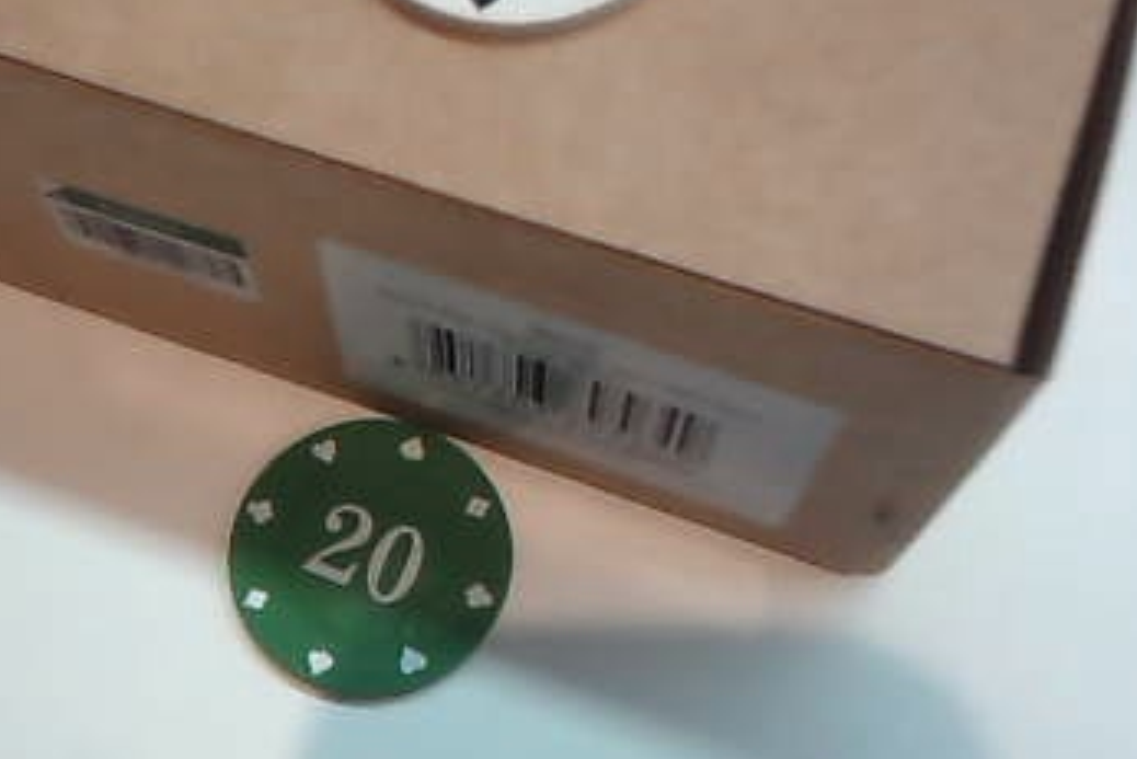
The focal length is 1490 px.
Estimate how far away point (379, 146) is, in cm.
15.0
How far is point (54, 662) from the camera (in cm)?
20.3
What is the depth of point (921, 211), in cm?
14.2
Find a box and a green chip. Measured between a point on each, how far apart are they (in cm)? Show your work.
Box: pixel (724, 251), depth ~ 14.2 cm
Green chip: pixel (366, 563), depth ~ 20.2 cm
Difference in the image plane ~ 5.0 cm
Depth difference = 20.2 - 14.2 = 6.0 cm
Straight-line distance = sqrt(difference in the image plane**2 + depth difference**2) = sqrt(5.0**2 + 6.0**2) = 7.8 cm
